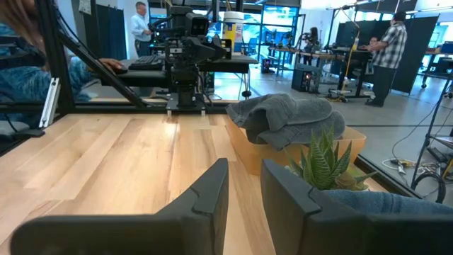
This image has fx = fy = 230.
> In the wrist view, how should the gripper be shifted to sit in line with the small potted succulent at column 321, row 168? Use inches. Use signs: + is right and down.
4.3, 3.5
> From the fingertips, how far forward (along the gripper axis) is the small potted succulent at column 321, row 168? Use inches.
6.0
